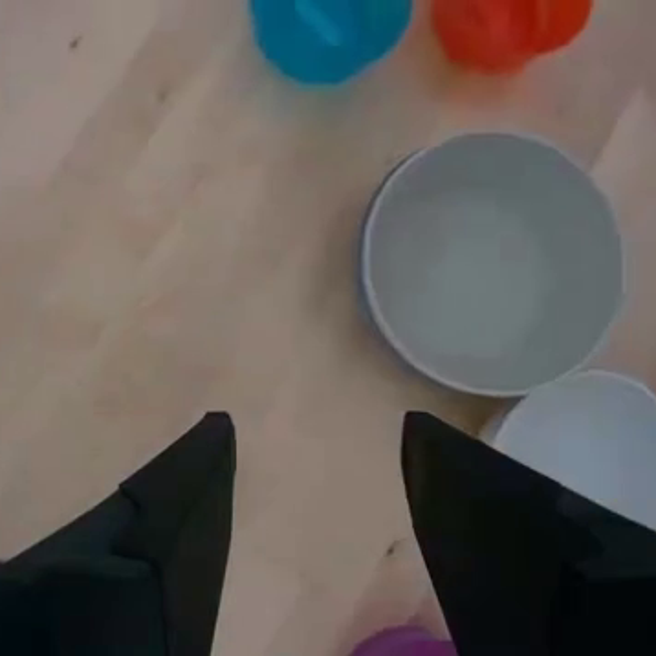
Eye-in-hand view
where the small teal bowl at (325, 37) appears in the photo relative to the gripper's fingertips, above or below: above
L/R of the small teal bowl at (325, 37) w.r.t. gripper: right
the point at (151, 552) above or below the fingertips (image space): below
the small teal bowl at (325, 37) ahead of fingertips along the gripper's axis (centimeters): 40.7
